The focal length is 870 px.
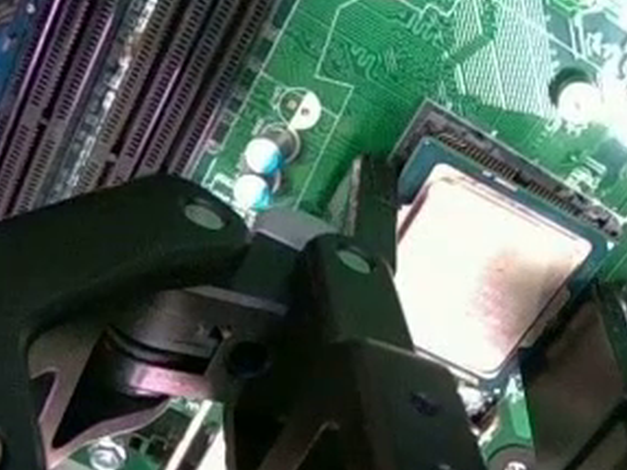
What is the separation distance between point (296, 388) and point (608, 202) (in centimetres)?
7.8

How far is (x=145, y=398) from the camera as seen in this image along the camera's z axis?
0.11 meters

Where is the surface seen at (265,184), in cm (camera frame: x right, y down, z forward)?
(-0.8, -0.8, 15.1)

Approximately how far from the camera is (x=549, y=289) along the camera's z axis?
5.81 inches

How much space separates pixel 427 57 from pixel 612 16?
1.21 inches

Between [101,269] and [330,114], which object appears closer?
[101,269]

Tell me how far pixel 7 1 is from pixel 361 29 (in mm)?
53

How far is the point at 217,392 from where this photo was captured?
0.11m

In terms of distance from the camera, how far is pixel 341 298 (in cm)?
10.2

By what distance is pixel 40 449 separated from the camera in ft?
0.23

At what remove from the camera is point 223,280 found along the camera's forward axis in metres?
0.11

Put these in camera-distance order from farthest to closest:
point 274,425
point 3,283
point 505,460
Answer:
point 505,460, point 274,425, point 3,283

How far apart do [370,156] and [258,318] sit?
2.01 inches

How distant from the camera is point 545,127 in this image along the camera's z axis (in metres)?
0.15

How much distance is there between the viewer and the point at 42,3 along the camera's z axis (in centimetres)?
14.2

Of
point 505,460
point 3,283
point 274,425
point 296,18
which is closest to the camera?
point 3,283

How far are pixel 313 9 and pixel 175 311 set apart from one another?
0.06 metres

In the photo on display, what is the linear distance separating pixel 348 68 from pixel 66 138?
0.05 meters

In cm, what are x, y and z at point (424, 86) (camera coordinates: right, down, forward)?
(1.9, -2.5, 14.8)

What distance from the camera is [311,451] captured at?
8.9 centimetres

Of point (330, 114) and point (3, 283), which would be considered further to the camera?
point (330, 114)

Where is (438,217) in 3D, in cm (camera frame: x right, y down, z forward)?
(2.1, -0.3, 14.5)

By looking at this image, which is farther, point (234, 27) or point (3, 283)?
point (234, 27)
